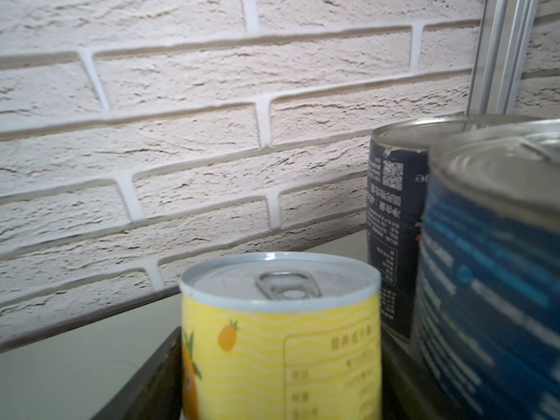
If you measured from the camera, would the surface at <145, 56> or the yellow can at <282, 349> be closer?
The yellow can at <282, 349>
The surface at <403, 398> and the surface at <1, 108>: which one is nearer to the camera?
The surface at <403, 398>
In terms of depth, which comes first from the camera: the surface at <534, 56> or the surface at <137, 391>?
The surface at <137, 391>
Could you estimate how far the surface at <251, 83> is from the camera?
22.3 cm
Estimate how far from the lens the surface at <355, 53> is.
24.2 cm
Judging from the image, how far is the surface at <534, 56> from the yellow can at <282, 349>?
39.3 cm
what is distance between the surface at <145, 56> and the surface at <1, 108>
11.4 cm
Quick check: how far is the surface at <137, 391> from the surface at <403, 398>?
7.7 cm
